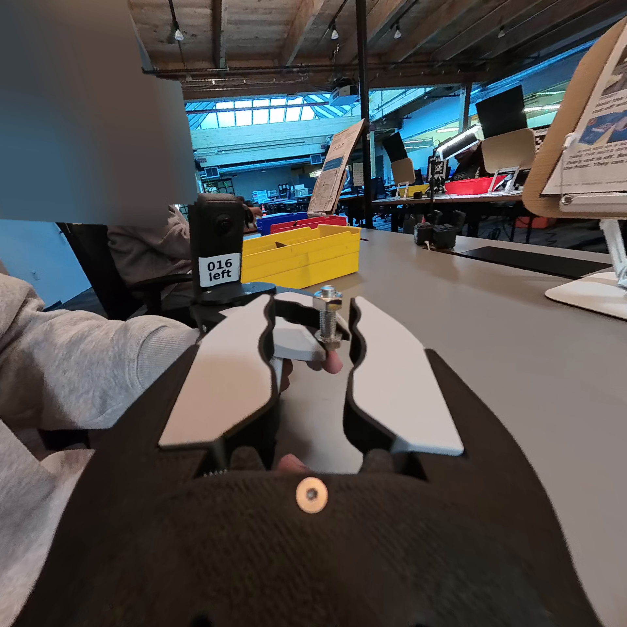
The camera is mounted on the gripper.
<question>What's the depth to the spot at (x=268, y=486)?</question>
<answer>5.2 centimeters</answer>
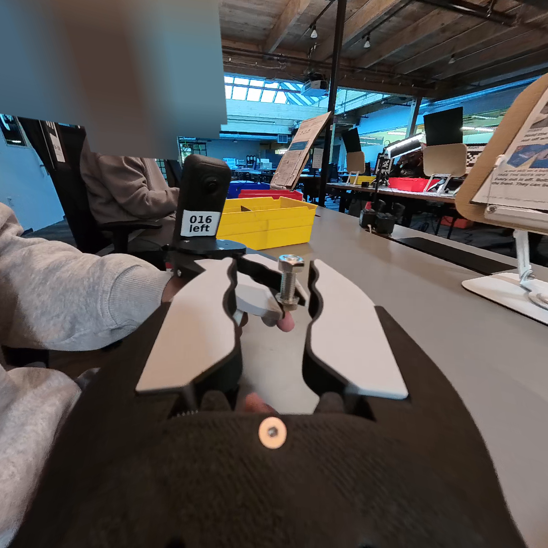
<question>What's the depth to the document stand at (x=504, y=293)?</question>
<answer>39.1 centimeters</answer>
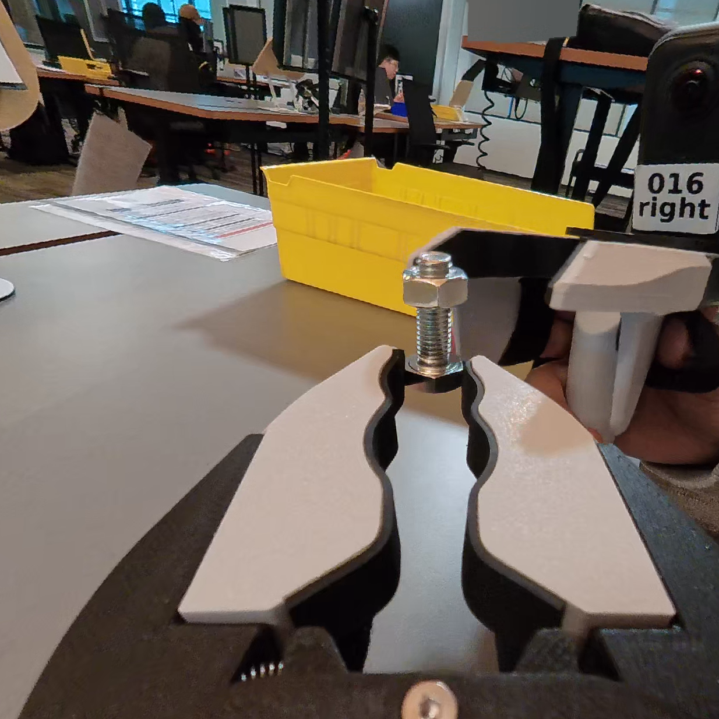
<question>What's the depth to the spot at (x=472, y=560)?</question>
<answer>6.9 centimeters</answer>
